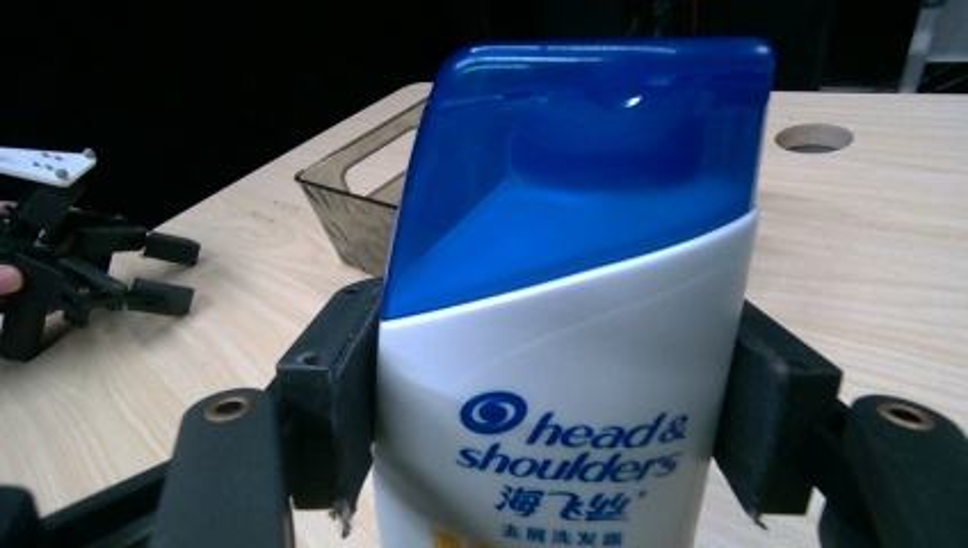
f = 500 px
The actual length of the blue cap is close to 4.6 cm.
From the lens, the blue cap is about 6.3 cm away.
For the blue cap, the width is 2.8 cm.
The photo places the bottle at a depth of 6.6 cm.
